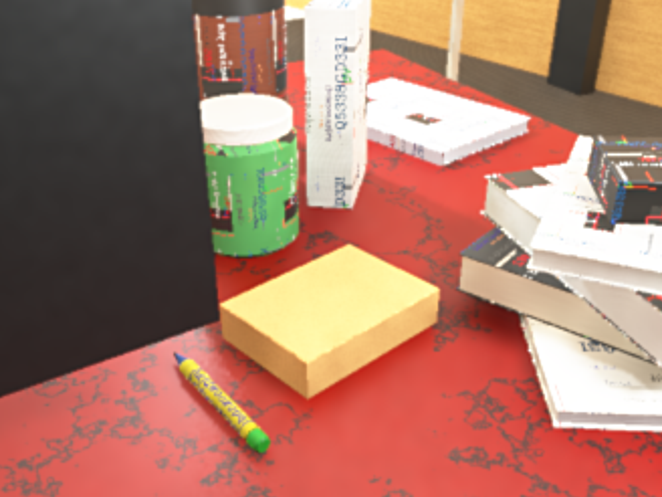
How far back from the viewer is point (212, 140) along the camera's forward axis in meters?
0.520

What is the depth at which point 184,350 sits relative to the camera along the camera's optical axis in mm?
462

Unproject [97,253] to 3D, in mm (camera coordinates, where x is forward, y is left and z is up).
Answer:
(303, 97, -2)

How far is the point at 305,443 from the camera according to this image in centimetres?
39.1

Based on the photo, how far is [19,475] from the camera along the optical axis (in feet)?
1.207

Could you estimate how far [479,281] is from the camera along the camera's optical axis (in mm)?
491

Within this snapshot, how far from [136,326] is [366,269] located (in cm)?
20.4

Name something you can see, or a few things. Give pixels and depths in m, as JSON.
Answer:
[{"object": "pen", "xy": [223, 405], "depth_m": 0.404}, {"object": "book", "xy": [434, 122], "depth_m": 0.789}]

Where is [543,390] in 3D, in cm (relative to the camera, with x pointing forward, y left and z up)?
(43.0, -12.1, -8.2)

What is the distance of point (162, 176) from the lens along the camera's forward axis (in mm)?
306

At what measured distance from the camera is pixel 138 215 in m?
0.307

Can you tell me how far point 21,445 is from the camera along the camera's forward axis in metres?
0.387
